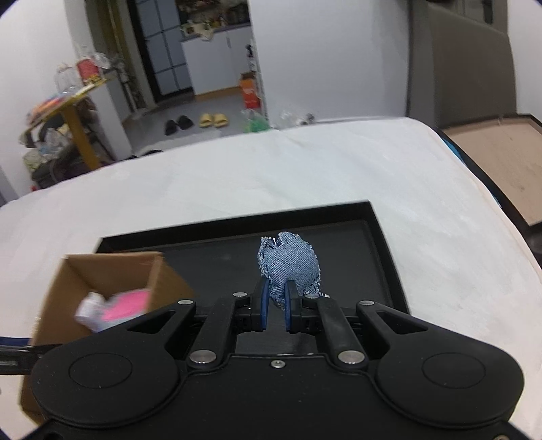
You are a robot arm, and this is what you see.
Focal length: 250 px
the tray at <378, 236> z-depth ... 28 cm
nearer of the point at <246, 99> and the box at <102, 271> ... the box at <102, 271>
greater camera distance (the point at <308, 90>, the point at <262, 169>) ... the point at <308, 90>
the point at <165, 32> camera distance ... 217 cm
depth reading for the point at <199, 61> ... 213 cm
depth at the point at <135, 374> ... 5 cm
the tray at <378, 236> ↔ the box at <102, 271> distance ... 33 cm
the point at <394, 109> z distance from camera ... 143 cm
